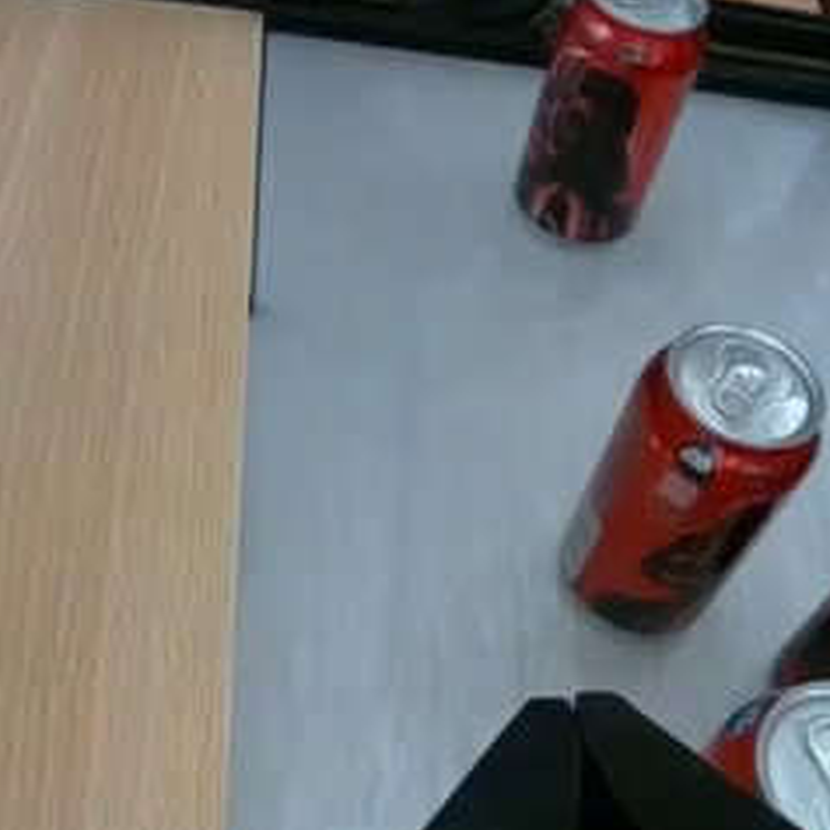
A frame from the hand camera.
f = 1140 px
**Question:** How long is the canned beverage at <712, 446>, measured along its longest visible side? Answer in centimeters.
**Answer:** 12.0 cm

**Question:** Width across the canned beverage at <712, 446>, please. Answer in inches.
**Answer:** 2.3 in

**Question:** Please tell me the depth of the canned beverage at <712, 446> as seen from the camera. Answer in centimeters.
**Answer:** 36.0 cm

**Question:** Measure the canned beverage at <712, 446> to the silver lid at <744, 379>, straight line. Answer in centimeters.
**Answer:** 2.9 cm

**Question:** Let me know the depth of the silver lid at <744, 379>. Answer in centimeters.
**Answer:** 37.3 cm

